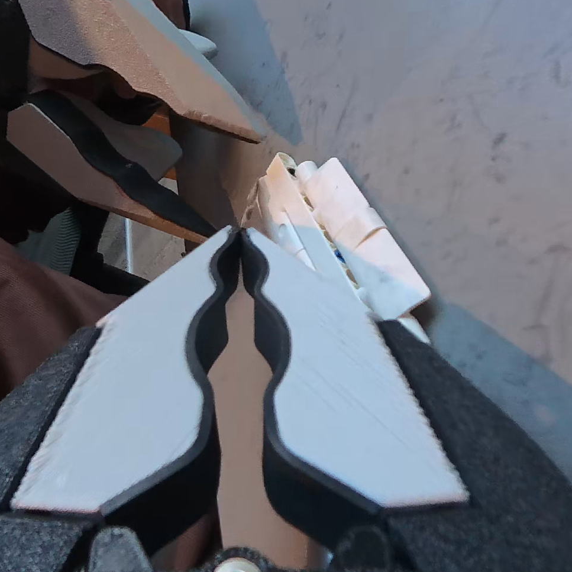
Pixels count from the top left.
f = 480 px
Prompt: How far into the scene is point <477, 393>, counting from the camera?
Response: approximately 8.5 centimeters

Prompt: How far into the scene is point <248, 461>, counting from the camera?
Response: approximately 17.1 centimeters

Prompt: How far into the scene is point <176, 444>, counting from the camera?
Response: approximately 7.0 centimeters

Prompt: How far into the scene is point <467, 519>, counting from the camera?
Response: approximately 6.5 centimeters

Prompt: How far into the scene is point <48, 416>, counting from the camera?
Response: approximately 7.3 centimeters

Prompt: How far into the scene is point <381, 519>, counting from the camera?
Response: approximately 6.5 centimeters

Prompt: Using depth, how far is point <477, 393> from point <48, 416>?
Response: approximately 7.1 centimeters

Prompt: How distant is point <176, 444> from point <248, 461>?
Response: approximately 10.8 centimeters

